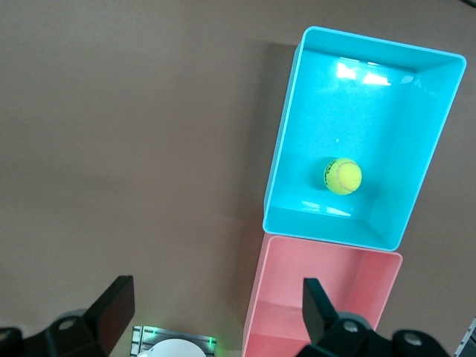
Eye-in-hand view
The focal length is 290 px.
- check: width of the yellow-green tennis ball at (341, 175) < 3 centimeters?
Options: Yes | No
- No
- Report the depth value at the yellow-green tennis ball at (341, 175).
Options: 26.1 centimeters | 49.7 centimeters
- 49.7 centimeters
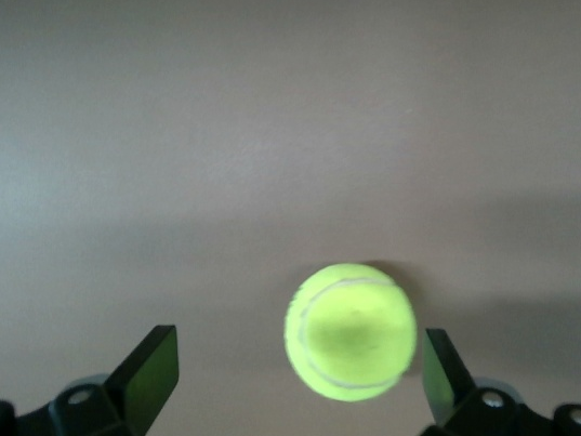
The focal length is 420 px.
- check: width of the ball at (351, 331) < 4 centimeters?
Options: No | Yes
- No
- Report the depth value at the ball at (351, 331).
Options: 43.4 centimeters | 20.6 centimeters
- 20.6 centimeters
